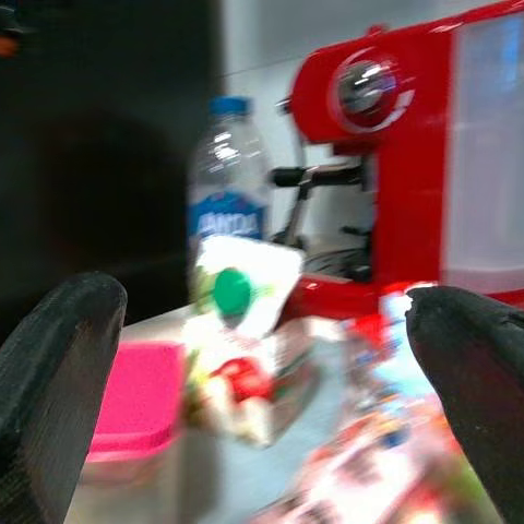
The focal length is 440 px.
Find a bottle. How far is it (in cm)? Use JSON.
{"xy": [228, 188], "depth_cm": 33.2}
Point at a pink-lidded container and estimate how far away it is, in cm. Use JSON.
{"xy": [129, 480], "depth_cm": 17.1}
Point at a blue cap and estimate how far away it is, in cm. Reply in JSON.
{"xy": [222, 106], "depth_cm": 33.8}
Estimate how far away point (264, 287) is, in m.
0.263
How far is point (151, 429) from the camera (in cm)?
17.3
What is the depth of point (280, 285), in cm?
25.9
